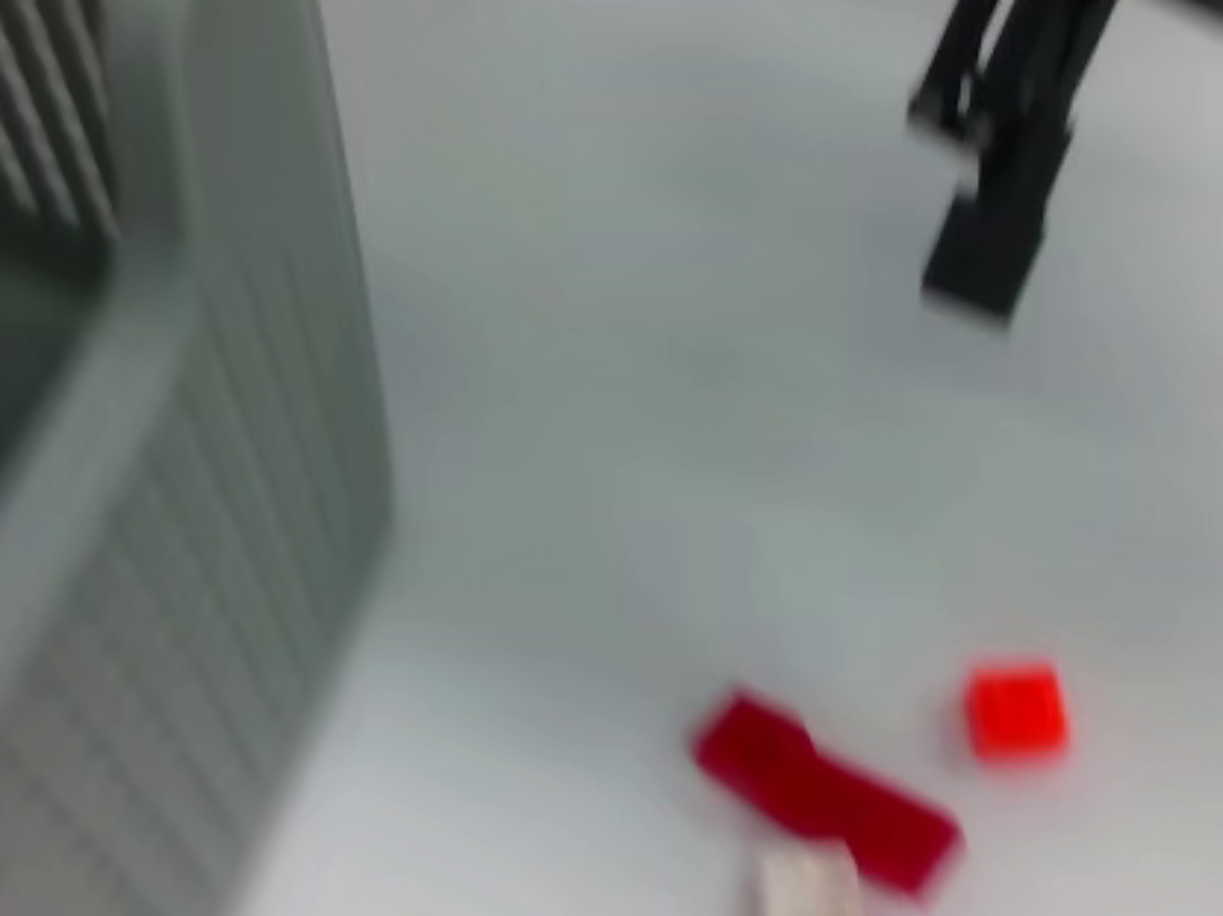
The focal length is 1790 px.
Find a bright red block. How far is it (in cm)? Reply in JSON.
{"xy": [1012, 702], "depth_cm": 33.2}
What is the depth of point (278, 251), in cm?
24.8
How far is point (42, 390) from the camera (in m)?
0.378
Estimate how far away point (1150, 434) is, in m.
0.368
